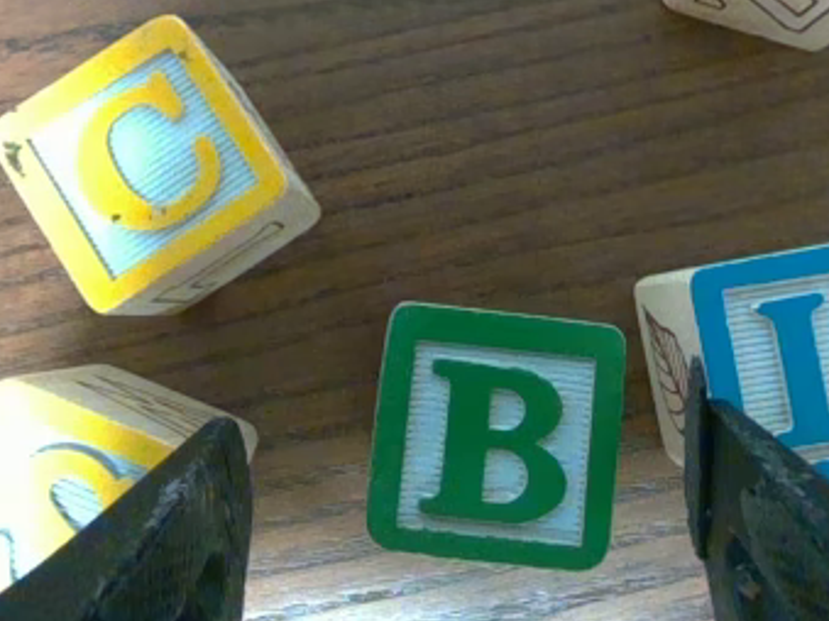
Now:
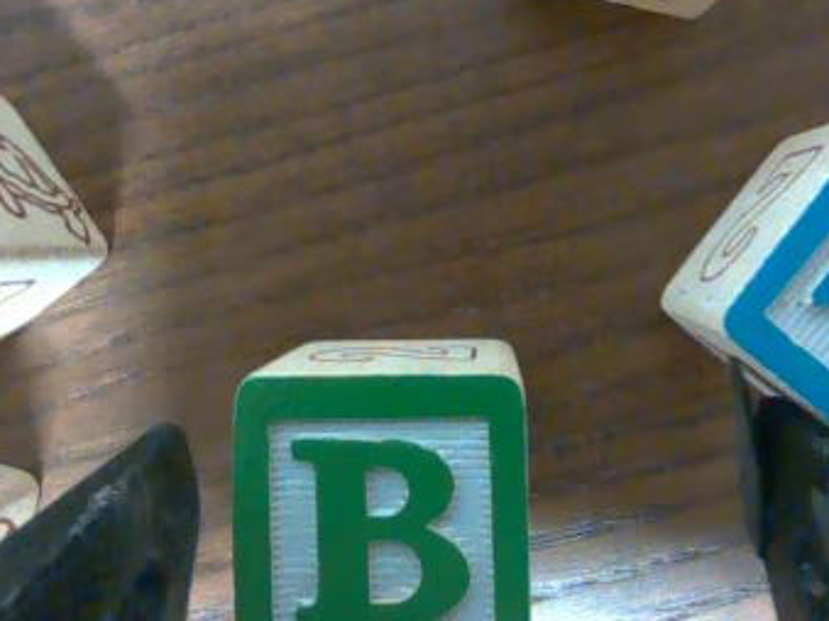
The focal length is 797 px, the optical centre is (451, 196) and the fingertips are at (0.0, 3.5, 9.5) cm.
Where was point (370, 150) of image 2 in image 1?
[548, 141]
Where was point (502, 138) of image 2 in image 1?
[658, 137]
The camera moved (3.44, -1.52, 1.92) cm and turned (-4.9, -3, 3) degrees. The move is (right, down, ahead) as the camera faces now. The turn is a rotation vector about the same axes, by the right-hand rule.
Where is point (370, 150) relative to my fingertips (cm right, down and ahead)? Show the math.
In image 1: (548, 141)
Lens distortion: small
Without the rotation = (548, 141) rotated by (4.9, 3, -3) degrees = (587, 65)
Disparity in x = 587 - 370 = 217 px
Pixels from centre = 587 - 451 = 136 px
Depth = (focal length * move right - pixels from centre * move ahead) / disparity = (797 * 3.44 - 136 * 1.92) / 217 = (2741.68 - 261.12) / 217 = 2480.56 / 217 = 11.4 cm
Right of the camera = (x - centre x) * depth / focal length = (370 - 451) * 11.4 / 797 = -1.2 cm
Down from the camera = (y - centre y) * depth / focal length = (150 - 196) * 11.4 / 797 = -0.7 cm
Offset = (right, down, depth) - fingertips = (-1.2, -0.7, 11.4) - (0.0, 3.5, 9.5) = (-1.2, -4.2, 1.9) cm
Would closing now pinch that exact spot? no
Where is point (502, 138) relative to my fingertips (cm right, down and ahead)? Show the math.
In image 1: (658, 137)
Lens distortion: small
Without the rotation = (658, 137) rotated by (4.9, 3, -3) degrees = (700, 54)
Disparity in x = 700 - 502 = 198 px
Pixels from centre = 700 - 451 = 249 px
Depth = (focal length * move right - pixels from centre * move ahead) / disparity = (797 * 3.44 - 249 * 1.92) / 198 = (2741.68 - 478.08) / 198 = 2263.6 / 198 = 11.4 cm
Right of the camera = (x - centre x) * depth / focal length = (502 - 451) * 11.4 / 797 = 0.7 cm
Down from the camera = (y - centre y) * depth / focal length = (138 - 196) * 11.4 / 797 = -0.8 cm
Offset = (right, down, depth) - fingertips = (0.7, -0.8, 11.4) - (0.0, 3.5, 9.5) = (0.7, -4.3, 1.9) cm
Would closing now pinch that exact spot? no
